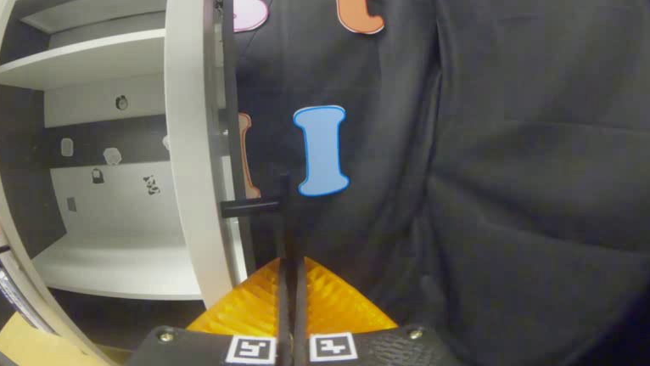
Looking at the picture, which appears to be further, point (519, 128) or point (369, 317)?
point (519, 128)

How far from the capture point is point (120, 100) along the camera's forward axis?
0.332 m

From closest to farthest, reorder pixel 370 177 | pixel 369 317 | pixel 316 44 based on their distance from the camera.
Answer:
pixel 369 317 → pixel 316 44 → pixel 370 177

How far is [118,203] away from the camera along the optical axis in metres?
0.374

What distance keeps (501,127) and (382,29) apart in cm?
49.5

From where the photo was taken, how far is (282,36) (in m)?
0.678

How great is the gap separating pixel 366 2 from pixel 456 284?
1.160 meters

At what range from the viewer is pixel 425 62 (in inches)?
28.85

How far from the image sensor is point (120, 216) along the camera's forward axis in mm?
378

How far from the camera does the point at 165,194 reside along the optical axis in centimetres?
40.6

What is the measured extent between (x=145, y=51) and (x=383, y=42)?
28.59 inches

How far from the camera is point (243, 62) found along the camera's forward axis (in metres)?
0.683

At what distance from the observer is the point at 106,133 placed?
336mm

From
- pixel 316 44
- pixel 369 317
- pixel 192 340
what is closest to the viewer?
pixel 192 340

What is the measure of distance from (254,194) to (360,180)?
0.333 m

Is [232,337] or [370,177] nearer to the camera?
[232,337]

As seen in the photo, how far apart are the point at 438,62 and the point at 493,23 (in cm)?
25.3

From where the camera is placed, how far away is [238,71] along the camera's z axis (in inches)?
27.15

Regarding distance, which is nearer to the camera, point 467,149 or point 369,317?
point 369,317

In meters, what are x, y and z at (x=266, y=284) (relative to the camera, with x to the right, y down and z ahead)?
(-0.025, 0.054, 0.116)

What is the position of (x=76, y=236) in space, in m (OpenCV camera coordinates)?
(-0.439, 0.134, 0.331)

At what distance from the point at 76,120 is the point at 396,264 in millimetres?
1137

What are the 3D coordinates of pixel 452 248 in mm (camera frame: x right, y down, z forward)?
(455, 272, 867)
